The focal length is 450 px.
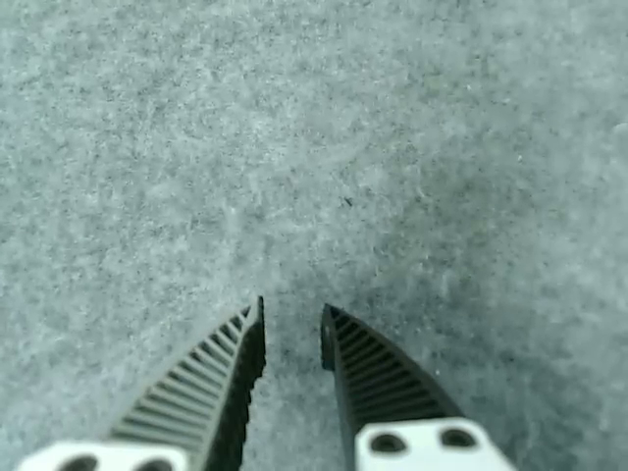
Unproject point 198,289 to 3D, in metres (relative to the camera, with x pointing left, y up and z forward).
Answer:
(0.034, -0.019, 0.142)

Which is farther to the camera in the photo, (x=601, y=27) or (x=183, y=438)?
(x=601, y=27)

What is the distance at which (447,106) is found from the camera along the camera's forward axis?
15.4 cm

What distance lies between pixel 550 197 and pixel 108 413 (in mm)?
153

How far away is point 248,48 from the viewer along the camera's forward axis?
6.50 inches

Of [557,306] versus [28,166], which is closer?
[557,306]

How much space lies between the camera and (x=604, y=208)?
0.467 ft

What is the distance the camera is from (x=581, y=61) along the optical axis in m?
0.156

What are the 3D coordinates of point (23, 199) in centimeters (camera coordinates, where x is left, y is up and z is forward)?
(9.7, 1.1, 15.5)

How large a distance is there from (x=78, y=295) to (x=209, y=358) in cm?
7.0

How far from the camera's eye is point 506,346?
5.23 inches

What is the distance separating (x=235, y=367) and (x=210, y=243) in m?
0.058

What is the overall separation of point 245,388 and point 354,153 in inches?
3.36

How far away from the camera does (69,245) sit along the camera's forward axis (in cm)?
14.9

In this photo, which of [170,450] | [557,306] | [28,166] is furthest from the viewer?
[28,166]

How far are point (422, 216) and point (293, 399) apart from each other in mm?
70

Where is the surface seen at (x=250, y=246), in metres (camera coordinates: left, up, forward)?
(0.017, -0.005, 0.145)

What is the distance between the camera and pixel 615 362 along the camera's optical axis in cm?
13.0

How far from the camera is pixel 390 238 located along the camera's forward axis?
14.3 cm

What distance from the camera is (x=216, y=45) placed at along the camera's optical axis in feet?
0.546

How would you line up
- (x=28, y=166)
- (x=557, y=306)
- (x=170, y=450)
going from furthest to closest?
(x=28, y=166)
(x=557, y=306)
(x=170, y=450)

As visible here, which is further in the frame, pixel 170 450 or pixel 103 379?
pixel 103 379

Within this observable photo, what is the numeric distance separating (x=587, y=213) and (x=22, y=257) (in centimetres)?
18.5
